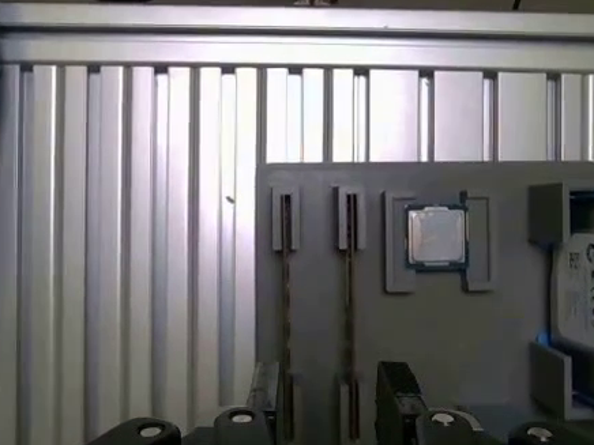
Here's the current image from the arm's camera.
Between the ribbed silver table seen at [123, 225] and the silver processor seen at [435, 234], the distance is 181 millimetres.
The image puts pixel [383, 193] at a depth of 311 millimetres.
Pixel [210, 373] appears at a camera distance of 318 millimetres.
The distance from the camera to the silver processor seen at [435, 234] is 306 millimetres.
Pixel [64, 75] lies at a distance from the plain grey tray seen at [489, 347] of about 298 millimetres.
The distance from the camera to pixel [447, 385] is 317 millimetres.
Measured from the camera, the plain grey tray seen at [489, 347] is 319 millimetres away.
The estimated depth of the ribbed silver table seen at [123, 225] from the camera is 315 millimetres.
